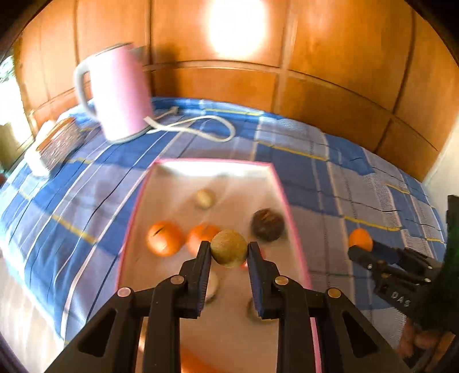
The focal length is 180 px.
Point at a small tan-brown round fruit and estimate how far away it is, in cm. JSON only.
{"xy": [228, 246], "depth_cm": 10.7}
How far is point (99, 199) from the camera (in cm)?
23.8
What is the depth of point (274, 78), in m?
0.380
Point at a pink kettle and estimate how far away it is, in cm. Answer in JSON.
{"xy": [118, 84], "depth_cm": 26.2}
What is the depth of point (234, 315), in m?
0.151
